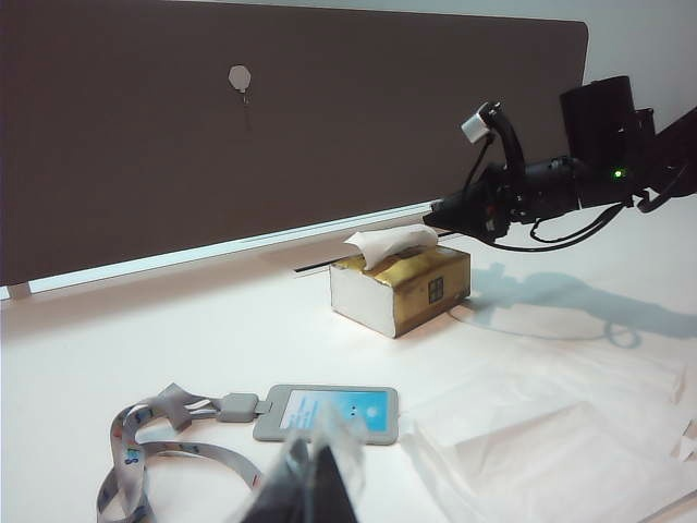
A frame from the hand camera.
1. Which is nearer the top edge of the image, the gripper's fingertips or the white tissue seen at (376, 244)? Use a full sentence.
The white tissue seen at (376, 244) is nearer the top of the image than the gripper's fingertips.
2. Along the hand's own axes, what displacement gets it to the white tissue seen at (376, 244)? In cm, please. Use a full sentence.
Measured from the fingertips in gripper coordinates, the white tissue seen at (376, 244) lies 2.5 centimeters to the right, 15.4 centimeters down and 39.6 centimeters forward.
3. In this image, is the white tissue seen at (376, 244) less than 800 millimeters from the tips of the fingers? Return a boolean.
true
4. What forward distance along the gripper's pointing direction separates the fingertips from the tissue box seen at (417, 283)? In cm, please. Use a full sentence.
Ignoring sideways offset, the tissue box seen at (417, 283) is ahead of the fingertips along the gripper's axis by 37.5 centimeters.
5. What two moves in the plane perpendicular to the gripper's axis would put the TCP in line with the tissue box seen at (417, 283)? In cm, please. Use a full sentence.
To line the gripper up with the tissue box seen at (417, 283) in its own frame, it should move 6.8 centimeters to the right and 18.9 centimeters down.
